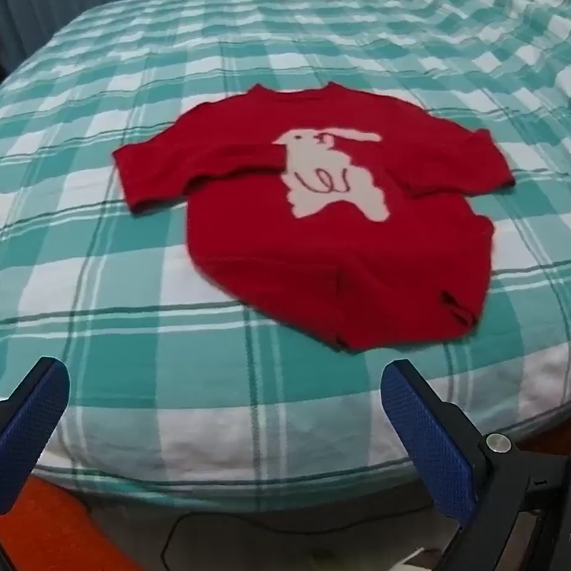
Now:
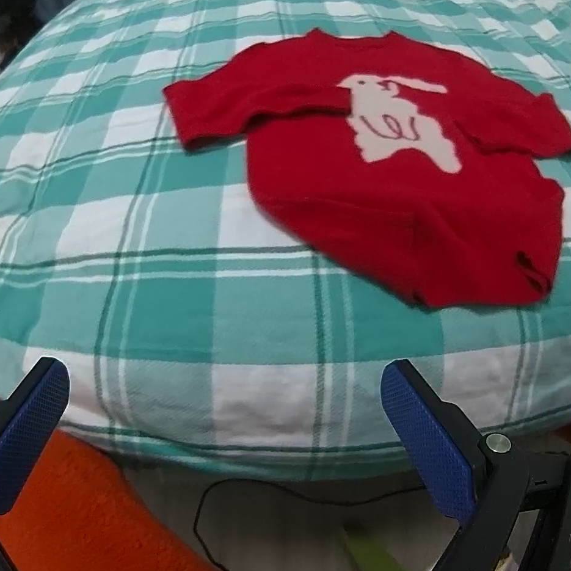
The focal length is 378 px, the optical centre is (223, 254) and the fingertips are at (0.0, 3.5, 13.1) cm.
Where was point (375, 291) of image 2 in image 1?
[302, 338]
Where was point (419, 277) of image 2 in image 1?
[343, 324]
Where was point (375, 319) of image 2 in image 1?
[303, 363]
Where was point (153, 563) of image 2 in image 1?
out of view
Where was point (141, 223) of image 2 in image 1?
[93, 284]
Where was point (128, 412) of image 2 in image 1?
[87, 454]
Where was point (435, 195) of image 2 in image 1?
[360, 246]
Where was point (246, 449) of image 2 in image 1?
[196, 484]
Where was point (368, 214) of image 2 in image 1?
[295, 268]
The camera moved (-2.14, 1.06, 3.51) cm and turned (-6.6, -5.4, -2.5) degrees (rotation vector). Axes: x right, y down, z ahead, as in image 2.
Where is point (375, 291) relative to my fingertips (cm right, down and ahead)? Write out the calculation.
Same point in image 1: (302, 338)
Lens distortion: too large to triangulate
Estimated depth: about 26.2 cm
Right of the camera: about 11.2 cm
Down from the camera: about 2.7 cm
Offset = (right, down, depth) - fingertips = (11.2, 2.7, 26.2) - (0.0, 3.5, 13.1) = (11.2, -0.8, 13.1) cm
Between the fingers? no
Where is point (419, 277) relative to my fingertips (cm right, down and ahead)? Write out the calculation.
Same point in image 1: (343, 324)
Lens distortion: too large to triangulate
Estimated depth: about 25.6 cm
Right of the camera: about 14.8 cm
Down from the camera: about 1.7 cm
Offset = (right, down, depth) - fingertips = (14.8, 1.7, 25.6) - (0.0, 3.5, 13.1) = (14.8, -1.8, 12.5) cm
Between the fingers? no
